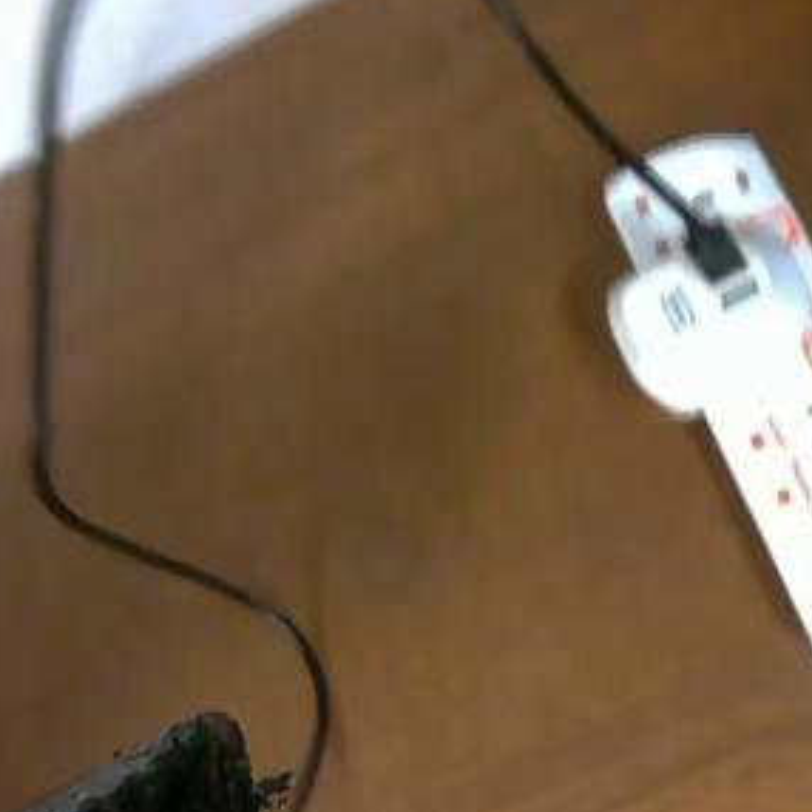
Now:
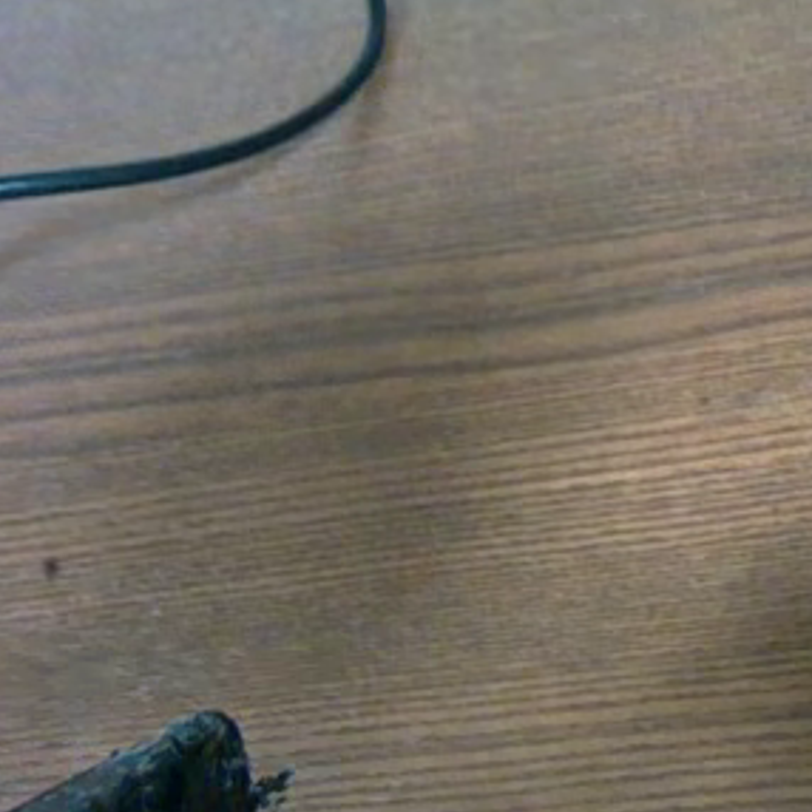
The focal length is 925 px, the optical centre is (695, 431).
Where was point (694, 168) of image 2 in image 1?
[543, 746]
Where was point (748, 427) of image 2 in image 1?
out of view
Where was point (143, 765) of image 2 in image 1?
on the gripper
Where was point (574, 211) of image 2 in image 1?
[486, 791]
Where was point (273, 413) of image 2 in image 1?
out of view
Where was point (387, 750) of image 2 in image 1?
out of view
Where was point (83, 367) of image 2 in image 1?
out of view
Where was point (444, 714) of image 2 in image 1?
out of view
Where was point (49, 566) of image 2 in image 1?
out of view
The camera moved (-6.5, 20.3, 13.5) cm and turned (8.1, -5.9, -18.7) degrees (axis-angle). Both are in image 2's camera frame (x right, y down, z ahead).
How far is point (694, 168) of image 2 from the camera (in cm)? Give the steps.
In image 1: (543, 746)
Lens distortion: small
Without the rotation = (543, 746) rotated by (-8.1, 5.9, 18.7) degrees = (515, 837)
Shift in y = 837 − 168 = 669 px
Pixels from centre = 837 − 431 = 406 px
Depth = (focal length × move down − pixels from centre × move ahead) ÷ shift = (925 × 20.3 − 406 × 13.5) ÷ 669 = (18777.5 − 5481) ÷ 669 = 13296.5 ÷ 669 = 19.9 cm
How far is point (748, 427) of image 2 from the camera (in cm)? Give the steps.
In image 1: out of view, so can't triangulate
Depth by eye ≈ 17.0 cm
